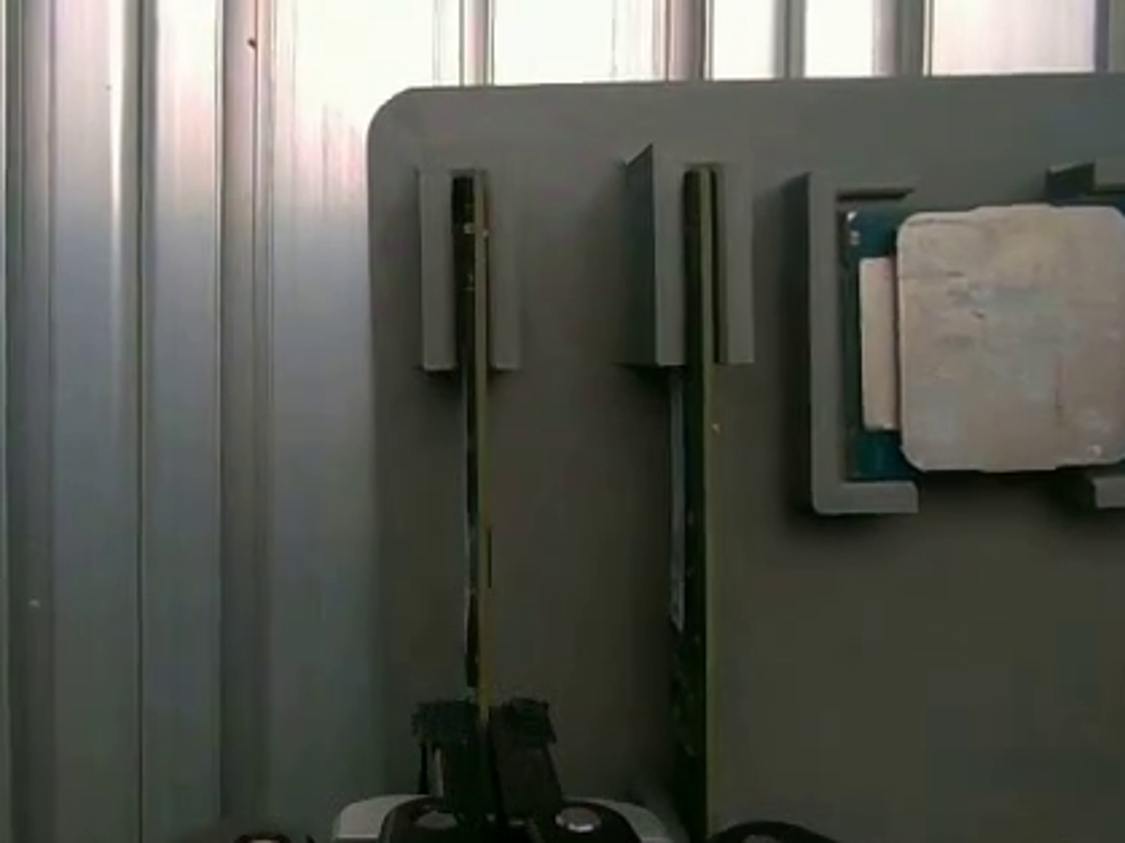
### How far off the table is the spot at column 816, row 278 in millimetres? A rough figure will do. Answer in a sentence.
It's 18 millimetres up.

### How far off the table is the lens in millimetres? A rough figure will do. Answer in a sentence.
The camera is at 194 millimetres.

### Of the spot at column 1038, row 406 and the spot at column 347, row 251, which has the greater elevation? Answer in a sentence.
The spot at column 1038, row 406 is higher.

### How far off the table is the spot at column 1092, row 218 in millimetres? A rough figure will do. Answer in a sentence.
It's 22 millimetres up.

